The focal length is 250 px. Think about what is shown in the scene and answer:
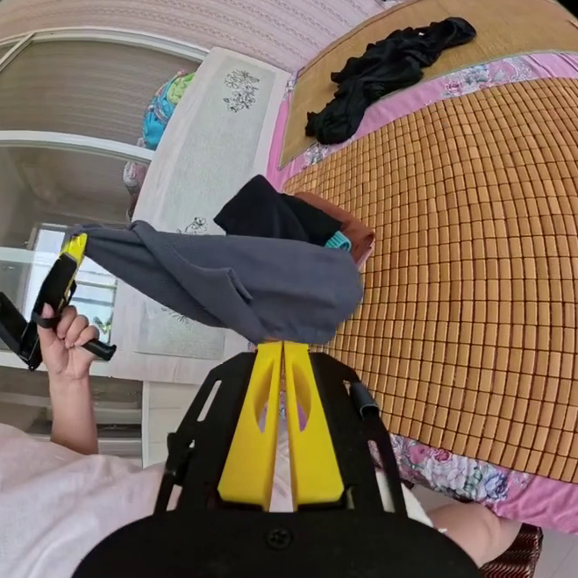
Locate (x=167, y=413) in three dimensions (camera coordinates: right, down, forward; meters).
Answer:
(-0.468, 0.456, 0.782)

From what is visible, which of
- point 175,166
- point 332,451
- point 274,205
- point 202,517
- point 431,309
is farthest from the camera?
point 175,166

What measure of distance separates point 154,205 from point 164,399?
705mm

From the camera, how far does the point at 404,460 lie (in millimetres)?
338

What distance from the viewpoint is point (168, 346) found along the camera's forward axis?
730mm

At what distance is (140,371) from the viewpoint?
0.676 m

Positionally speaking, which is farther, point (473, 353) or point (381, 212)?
point (381, 212)

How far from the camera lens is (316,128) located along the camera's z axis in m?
0.734

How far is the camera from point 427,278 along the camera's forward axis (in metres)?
0.410

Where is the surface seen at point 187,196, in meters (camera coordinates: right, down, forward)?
(-0.357, -0.343, 0.827)

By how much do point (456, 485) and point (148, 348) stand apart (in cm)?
86.8

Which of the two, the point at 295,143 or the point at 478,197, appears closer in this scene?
the point at 478,197

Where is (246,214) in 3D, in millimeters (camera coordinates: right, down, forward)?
(-89, -163, 525)

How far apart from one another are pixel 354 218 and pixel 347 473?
51.5cm

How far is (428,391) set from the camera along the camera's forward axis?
351mm

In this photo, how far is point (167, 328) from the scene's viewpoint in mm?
736

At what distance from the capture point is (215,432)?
64mm

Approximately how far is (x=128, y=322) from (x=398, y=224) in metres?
0.795

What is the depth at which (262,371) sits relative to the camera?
0.308 feet

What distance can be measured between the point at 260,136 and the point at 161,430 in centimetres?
128.9

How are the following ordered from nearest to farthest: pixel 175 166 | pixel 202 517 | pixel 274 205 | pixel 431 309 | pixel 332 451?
pixel 202 517
pixel 332 451
pixel 431 309
pixel 274 205
pixel 175 166

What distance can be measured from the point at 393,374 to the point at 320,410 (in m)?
0.400

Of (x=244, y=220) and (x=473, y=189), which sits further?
(x=244, y=220)
